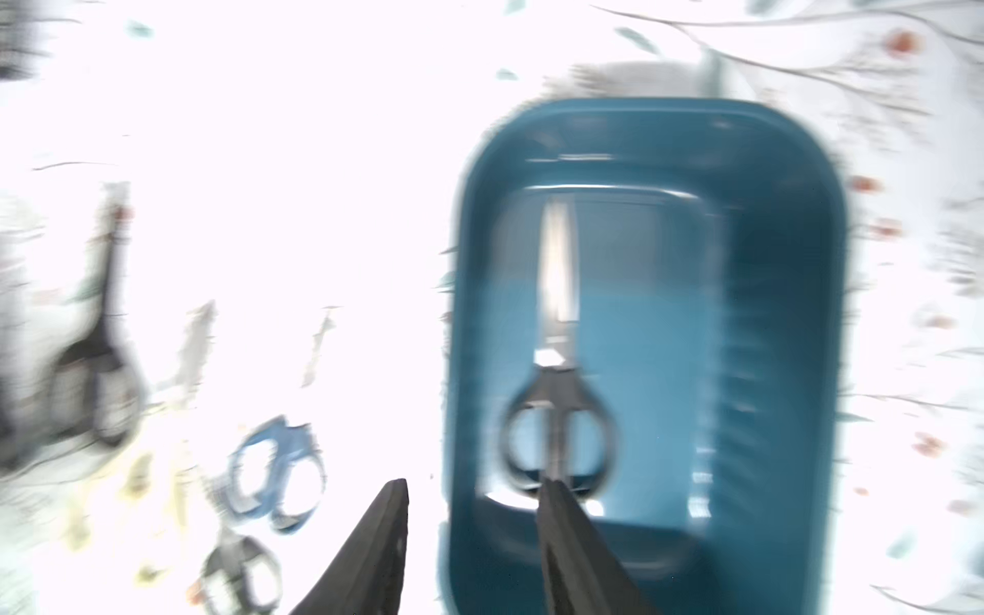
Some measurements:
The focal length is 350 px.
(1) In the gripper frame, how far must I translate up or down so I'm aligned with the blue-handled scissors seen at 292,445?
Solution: 10.3 centimetres down
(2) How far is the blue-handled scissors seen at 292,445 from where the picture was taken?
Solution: 24.0 centimetres
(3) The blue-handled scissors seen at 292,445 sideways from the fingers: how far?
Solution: 13.0 centimetres to the left
